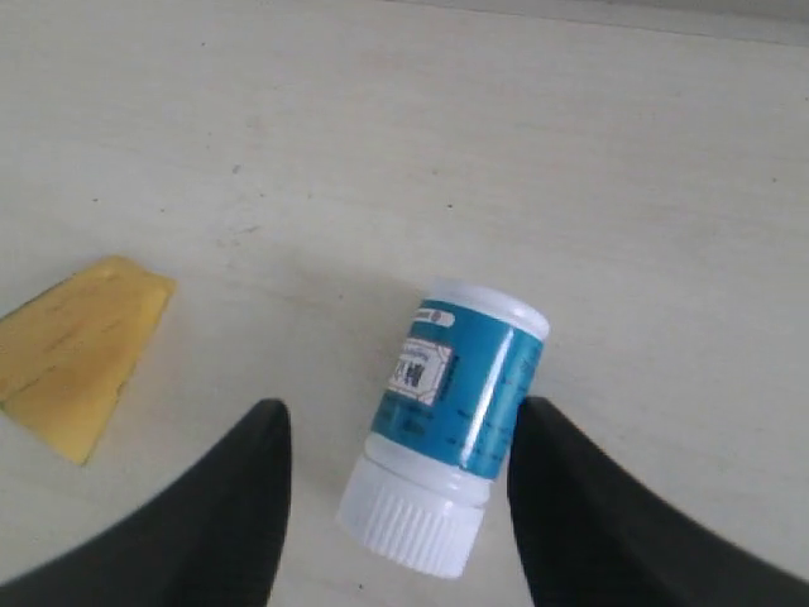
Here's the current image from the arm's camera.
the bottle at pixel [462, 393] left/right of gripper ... right
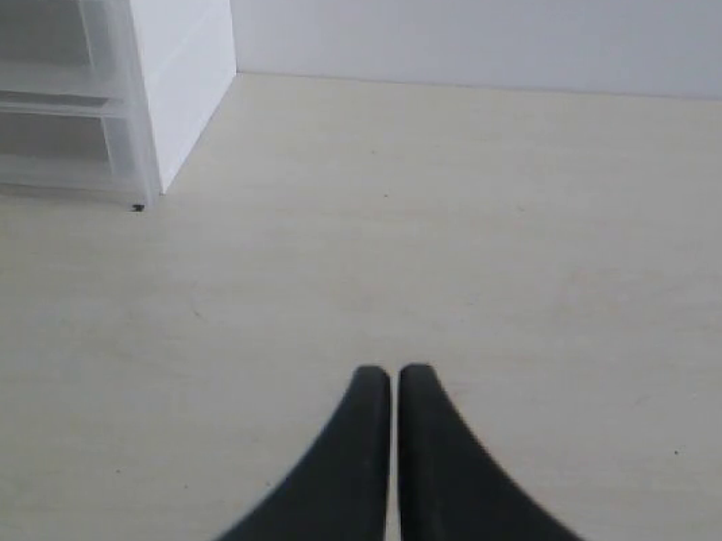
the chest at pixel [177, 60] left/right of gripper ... left
